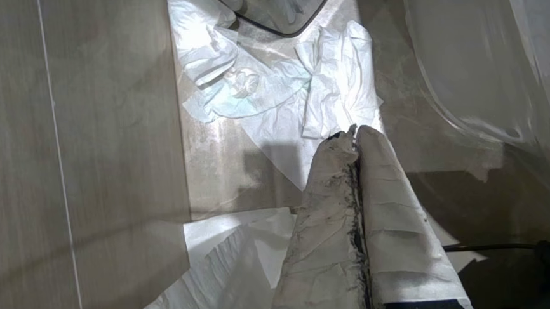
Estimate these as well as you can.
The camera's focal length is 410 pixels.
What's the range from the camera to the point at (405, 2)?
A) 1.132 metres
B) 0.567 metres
B
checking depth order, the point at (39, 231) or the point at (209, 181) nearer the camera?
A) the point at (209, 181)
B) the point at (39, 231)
B
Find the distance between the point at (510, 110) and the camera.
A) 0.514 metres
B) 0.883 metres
A
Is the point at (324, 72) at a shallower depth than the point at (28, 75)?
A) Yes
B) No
B
